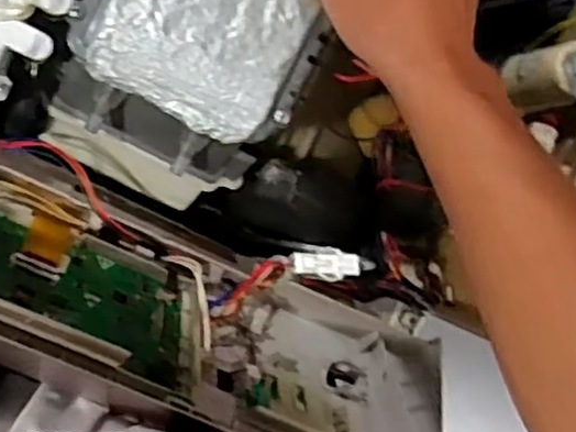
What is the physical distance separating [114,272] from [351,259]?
16.5cm

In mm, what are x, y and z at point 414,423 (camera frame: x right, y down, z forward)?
(82, 144, 547)

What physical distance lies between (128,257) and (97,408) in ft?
0.376

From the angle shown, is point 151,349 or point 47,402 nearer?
point 47,402

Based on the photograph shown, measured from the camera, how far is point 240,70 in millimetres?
455

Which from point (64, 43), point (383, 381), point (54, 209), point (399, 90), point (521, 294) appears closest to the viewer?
point (521, 294)

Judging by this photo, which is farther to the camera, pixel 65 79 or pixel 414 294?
pixel 414 294

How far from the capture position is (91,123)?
1.519 feet

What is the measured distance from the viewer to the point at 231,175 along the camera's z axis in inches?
20.73

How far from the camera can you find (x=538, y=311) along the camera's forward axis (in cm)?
33.1

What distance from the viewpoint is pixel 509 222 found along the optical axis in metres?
0.342

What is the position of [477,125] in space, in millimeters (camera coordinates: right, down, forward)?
(82, -42, 361)

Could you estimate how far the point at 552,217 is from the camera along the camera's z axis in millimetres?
339

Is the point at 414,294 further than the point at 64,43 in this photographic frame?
Yes

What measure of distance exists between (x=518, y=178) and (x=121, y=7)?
238 mm

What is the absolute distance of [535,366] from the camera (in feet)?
1.093

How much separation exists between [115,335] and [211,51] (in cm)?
18.6

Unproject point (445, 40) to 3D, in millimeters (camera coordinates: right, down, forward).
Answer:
(72, -86, 377)

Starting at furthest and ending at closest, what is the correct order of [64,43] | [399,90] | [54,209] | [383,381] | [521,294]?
1. [383,381]
2. [54,209]
3. [64,43]
4. [399,90]
5. [521,294]

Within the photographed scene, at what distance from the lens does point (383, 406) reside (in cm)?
54.8

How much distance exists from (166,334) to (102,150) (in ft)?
0.509

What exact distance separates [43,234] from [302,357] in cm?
20.6

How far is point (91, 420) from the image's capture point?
393 mm
